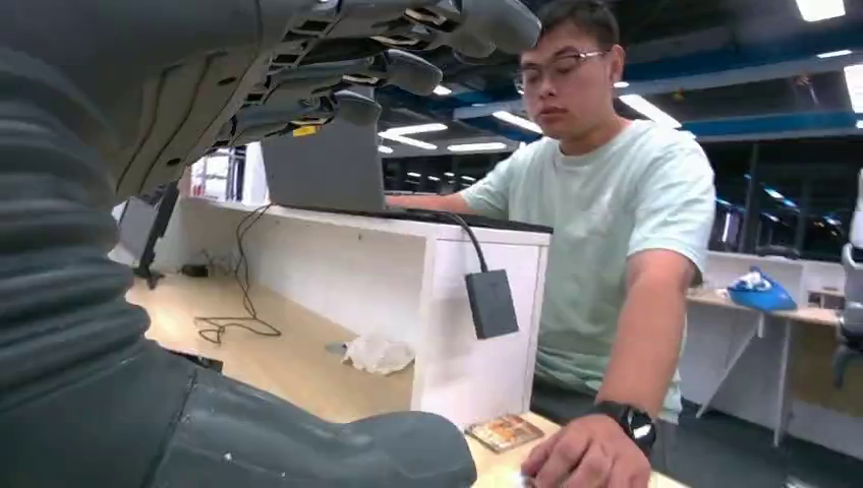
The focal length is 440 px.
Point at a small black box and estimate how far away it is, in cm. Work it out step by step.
Position in the image: (490, 294)
Endpoints: (485, 273), (498, 335)
Apparent span = sqrt((498 - 485)**2 + (335 - 273)**2) = 63 px
Physical span ~ 6.4 cm
Distance = focal length * physical span / apparent span = 440 * 6.4 / 63 = 44.7 cm
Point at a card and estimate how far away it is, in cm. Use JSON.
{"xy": [505, 432], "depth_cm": 51.4}
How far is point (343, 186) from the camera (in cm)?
55.5
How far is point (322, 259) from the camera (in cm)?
105.5
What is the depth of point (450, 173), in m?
4.267
